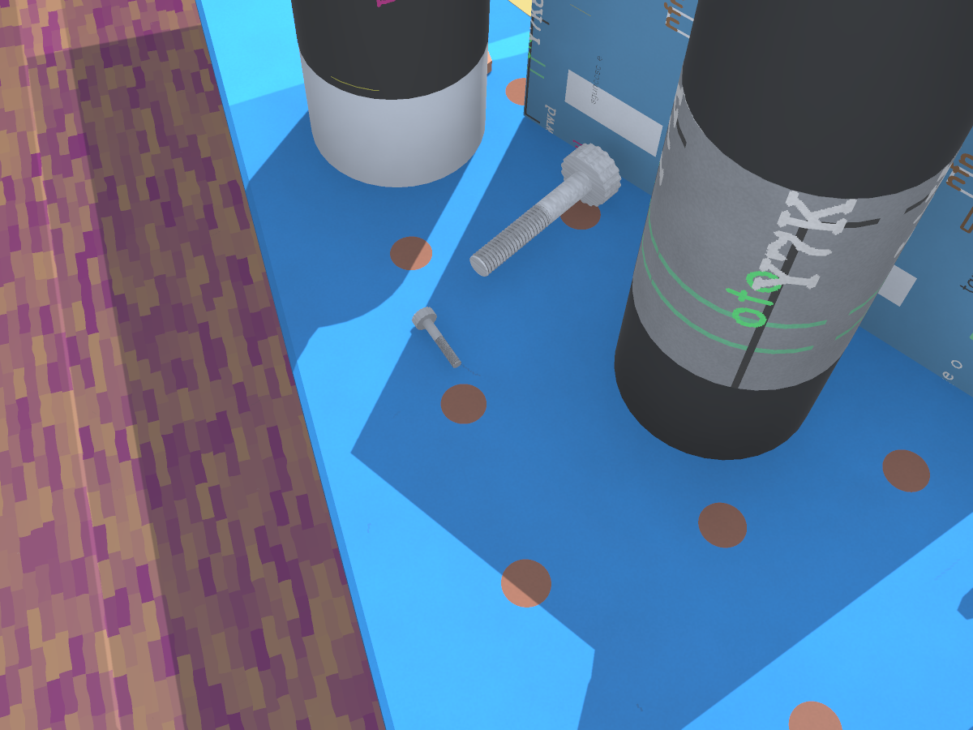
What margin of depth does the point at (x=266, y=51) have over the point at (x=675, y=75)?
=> 7.6 cm
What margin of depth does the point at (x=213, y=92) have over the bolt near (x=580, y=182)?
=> 108.1 cm
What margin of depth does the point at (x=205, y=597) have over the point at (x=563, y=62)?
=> 72.9 cm
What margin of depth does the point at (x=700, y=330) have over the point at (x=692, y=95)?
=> 4.2 cm
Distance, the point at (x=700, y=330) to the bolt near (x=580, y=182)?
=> 9.9 cm
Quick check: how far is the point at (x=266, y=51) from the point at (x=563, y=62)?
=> 11.5 cm
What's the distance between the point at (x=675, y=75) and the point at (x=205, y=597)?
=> 88.4 cm
